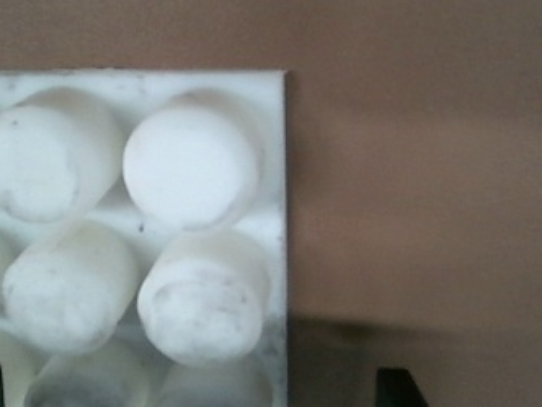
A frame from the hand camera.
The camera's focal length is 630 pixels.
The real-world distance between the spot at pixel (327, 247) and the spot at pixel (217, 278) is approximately 2.9 centimetres.
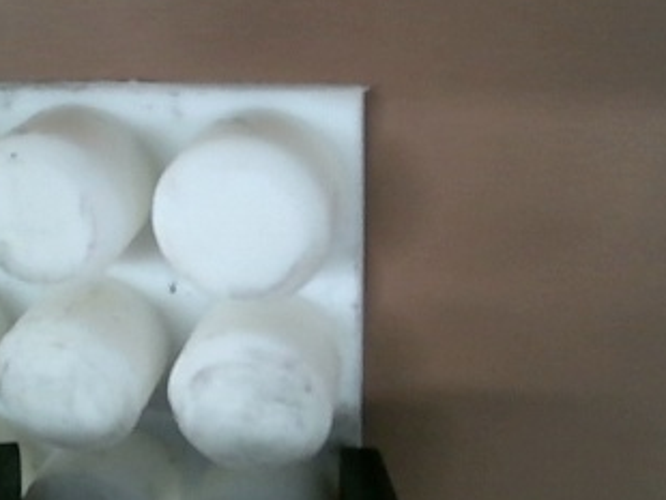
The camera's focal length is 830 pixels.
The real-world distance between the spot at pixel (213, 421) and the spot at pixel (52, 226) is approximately 4.1 centimetres.
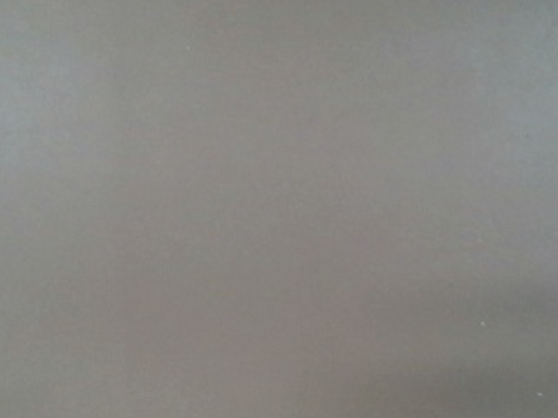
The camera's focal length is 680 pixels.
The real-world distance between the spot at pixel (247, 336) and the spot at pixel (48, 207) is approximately 19.6 centimetres.
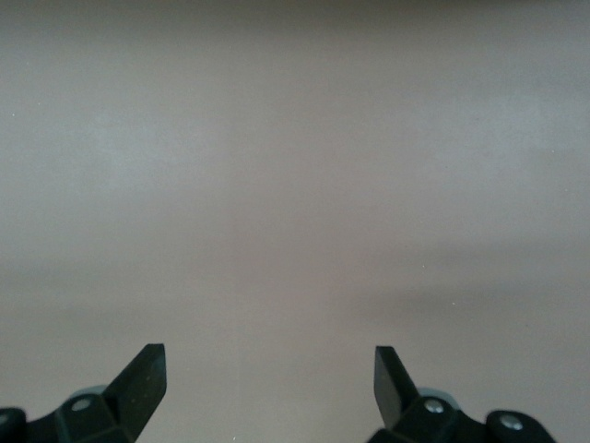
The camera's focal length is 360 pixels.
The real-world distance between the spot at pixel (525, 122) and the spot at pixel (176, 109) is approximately 53.2 centimetres.
